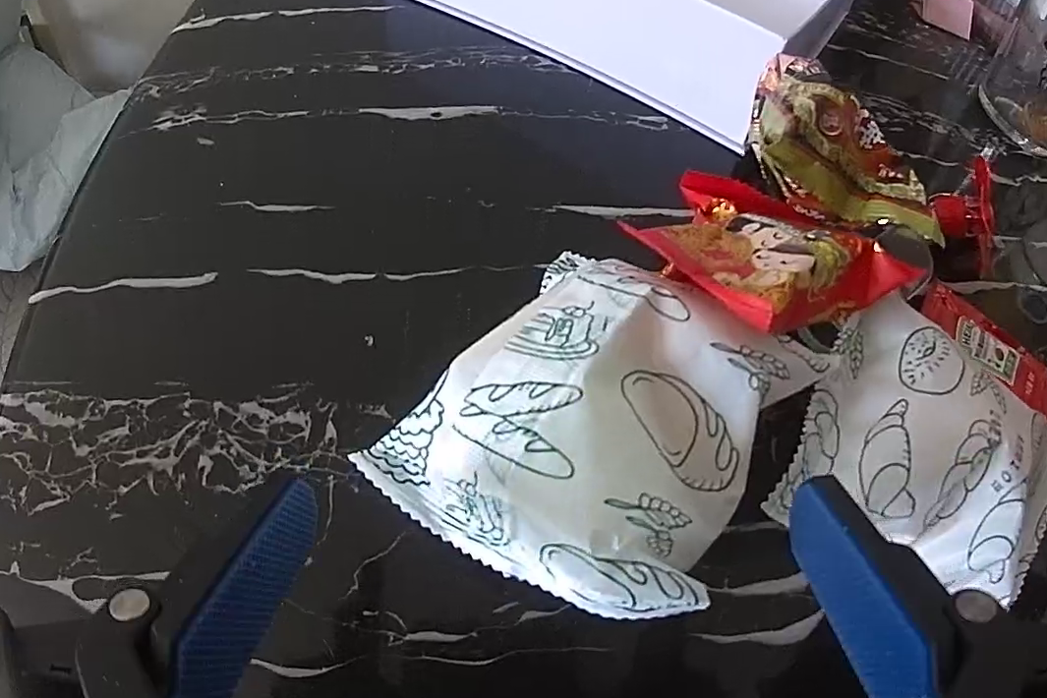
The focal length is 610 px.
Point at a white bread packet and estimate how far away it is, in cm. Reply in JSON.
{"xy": [582, 449], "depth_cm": 11.3}
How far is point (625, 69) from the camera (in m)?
0.250
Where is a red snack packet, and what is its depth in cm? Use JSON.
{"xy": [1029, 378], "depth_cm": 18.6}
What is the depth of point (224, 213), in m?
0.199
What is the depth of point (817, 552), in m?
0.094
